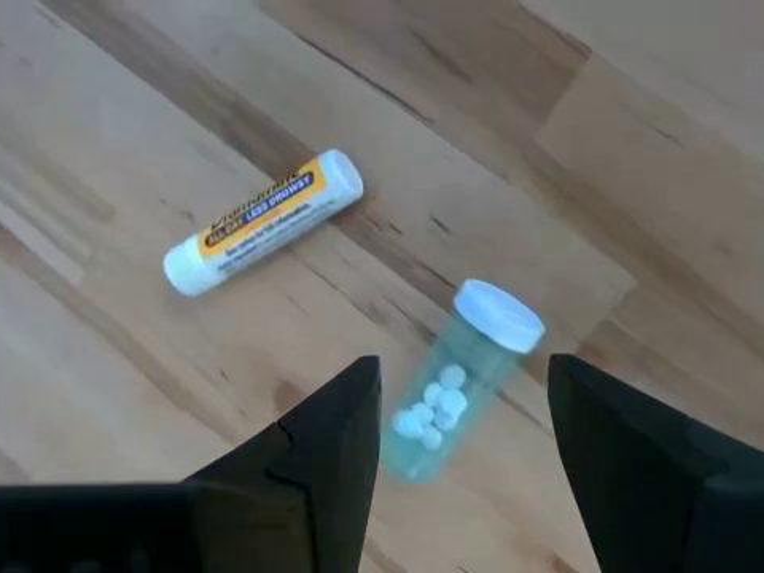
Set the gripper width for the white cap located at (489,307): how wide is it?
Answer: Approx. 1.4 centimeters
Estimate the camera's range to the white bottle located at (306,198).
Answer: Approx. 15.7 centimeters
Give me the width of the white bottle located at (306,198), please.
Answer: Approx. 1.6 centimeters
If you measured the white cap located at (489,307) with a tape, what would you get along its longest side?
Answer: Approx. 2.7 centimeters
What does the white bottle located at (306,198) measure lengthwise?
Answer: Approx. 7.3 centimeters
